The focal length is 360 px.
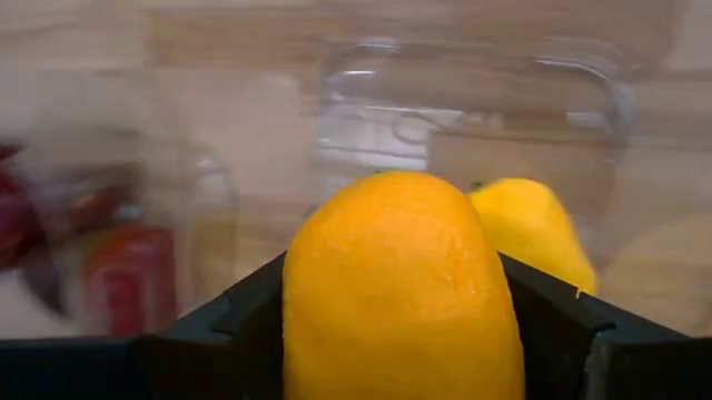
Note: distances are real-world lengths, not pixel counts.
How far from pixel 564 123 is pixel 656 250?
0.220 feet

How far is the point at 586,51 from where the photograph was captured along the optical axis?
0.15 m

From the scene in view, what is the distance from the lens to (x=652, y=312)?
0.16 m

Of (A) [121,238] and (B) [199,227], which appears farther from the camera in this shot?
(B) [199,227]

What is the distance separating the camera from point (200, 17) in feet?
0.71

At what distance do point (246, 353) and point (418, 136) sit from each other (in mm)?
143

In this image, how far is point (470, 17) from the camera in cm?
16.0

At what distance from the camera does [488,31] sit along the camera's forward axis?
0.16 meters

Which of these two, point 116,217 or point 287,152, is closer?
point 287,152

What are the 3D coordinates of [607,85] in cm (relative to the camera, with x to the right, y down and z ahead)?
(10.0, -4.7, 14.6)

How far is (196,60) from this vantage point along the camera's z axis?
0.743 ft

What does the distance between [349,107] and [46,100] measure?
0.915ft

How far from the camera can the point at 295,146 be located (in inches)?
8.37

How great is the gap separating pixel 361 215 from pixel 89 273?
23.0 centimetres

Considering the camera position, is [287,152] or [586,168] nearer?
[586,168]

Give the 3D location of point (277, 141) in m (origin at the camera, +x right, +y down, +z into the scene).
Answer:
(-0.051, -0.035, 0.217)

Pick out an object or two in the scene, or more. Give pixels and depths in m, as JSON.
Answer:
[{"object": "orange lemon-shaped fruit", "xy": [401, 291], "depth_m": 0.068}]

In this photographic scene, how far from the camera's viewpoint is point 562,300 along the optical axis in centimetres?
7.1
